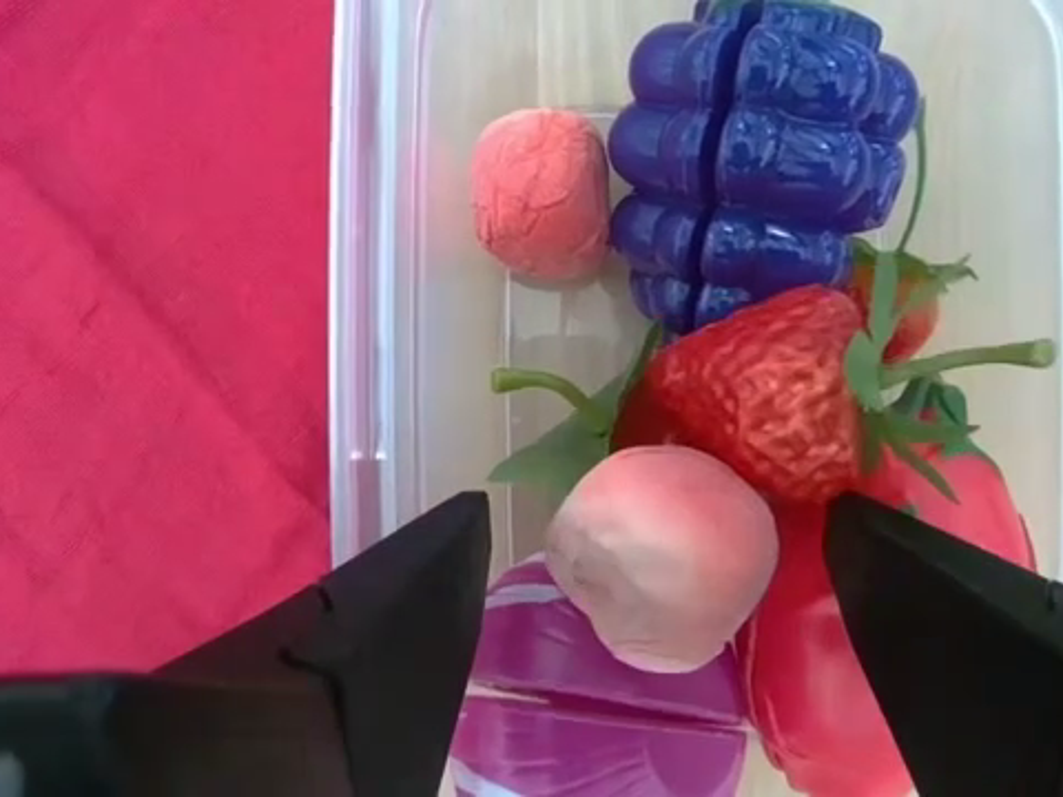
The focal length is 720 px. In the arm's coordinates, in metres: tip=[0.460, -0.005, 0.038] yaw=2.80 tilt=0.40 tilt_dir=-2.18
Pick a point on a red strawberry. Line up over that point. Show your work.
Red strawberry: at (771, 397)
Going straight down, the gripper lands at: (663, 530)
Offset right in the picture ≈ 0.013 m
Offset up in the picture ≈ 0.020 m
Picture right, in the arm's axes = (cos(yaw), sin(yaw)) = (cos(2.80), sin(2.80)) = (-0.942, 0.335)
Picture up, in the arm's axes = (-sin(yaw), cos(yaw)) = (-0.335, -0.942)
Move = offset right · picture right + offset up · picture up = 0.013 · (-0.942, 0.335) + 0.020 · (-0.335, -0.942) = (-0.019, -0.014) m
New position = tip + move = (0.460, -0.005) + (-0.019, -0.014) = (0.441, -0.019) m
Length of the move = √((-0.019)² + (-0.014)²) = 0.024 m
Lined up already (within 0.02 m)? 0.024 ≥ 0.02, so no
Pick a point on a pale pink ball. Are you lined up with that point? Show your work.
Pale pink ball: at (663, 561)
Going straight down, the gripper lands at: (663, 530)
Offset right in the picture ≈ -0.004 m
Offset up in the picture ≈ -0.001 m
Picture right, in the arm's axes = (cos(yaw), sin(yaw)) = (cos(2.80), sin(2.80)) = (-0.942, 0.335)
Picture up, in the arm's axes = (-sin(yaw), cos(yaw)) = (-0.335, -0.942)
Move = offset right · picture right + offset up · picture up = -0.004 · (-0.942, 0.335) + (-0.001) · (-0.335, -0.942) = (0.004, 0.000) m
New position = tip + move = (0.460, -0.005) + (0.004, 0.000) = (0.464, -0.005) m
Length of the move = √(0.004² + 0.000²) = 0.004 m
Lined up (within 0.02 m)? 0.004 < 0.02, so yes
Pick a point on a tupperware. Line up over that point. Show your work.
Tupperware: at (375, 333)
Going straight down, the gripper lands at: (663, 530)
Offset right in the picture ≈ -0.049 m
Offset up in the picture ≈ 0.034 m
Picture right, in the arm's axes = (cos(yaw), sin(yaw)) = (cos(2.80), sin(2.80)) = (-0.942, 0.335)
Picture up, in the arm's axes = (-sin(yaw), cos(yaw)) = (-0.335, -0.942)
Move = offset right · picture right + offset up · picture up = -0.049 · (-0.942, 0.335) + 0.034 · (-0.335, -0.942) = (0.035, -0.048) m
New position = tip + move = (0.460, -0.005) + (0.035, -0.048) = (0.495, -0.053) m
Length of the move = √(0.035² + (-0.048)²) = 0.059 m
Lined up already (within 0.02 m)? 0.059 ≥ 0.02, so no
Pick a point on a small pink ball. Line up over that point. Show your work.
Small pink ball: at (543, 198)
Going straight down, the gripper lands at: (663, 530)
Offset right in the picture ≈ -0.017 m
Offset up in the picture ≈ 0.054 m
Picture right, in the arm's axes = (cos(yaw), sin(yaw)) = (cos(2.80), sin(2.80)) = (-0.942, 0.335)
Picture up, in the arm's axes = (-sin(yaw), cos(yaw)) = (-0.335, -0.942)
Move = offset right · picture right + offset up · picture up = -0.017 · (-0.942, 0.335) + 0.054 · (-0.335, -0.942) = (-0.002, -0.057) m
New position = tip + move = (0.460, -0.005) + (-0.002, -0.057) = (0.458, -0.062) m
Length of the move = √((-0.002)² + (-0.057)²) = 0.057 m
Lined up already (within 0.02 m)? 0.057 ≥ 0.02, so no
